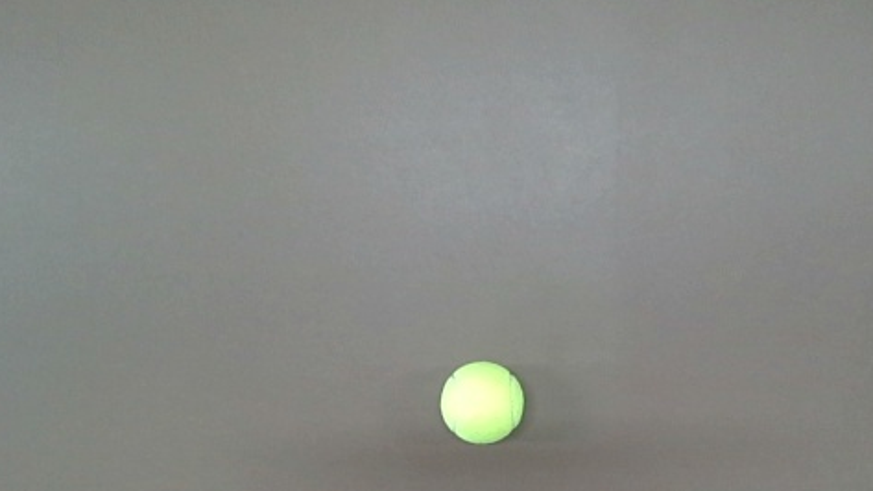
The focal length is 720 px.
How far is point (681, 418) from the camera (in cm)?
60.5
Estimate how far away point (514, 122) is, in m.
0.583
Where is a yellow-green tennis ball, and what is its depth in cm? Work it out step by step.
Pixel: (482, 401)
Endpoints: (442, 403), (523, 403)
Size in pixels = 523 - 442 = 81 px
Actual size ~ 6.4 cm
Distance = focal length * actual size / size in pixels = 720 * 6.4 / 81 = 56.9 cm
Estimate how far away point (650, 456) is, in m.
0.610
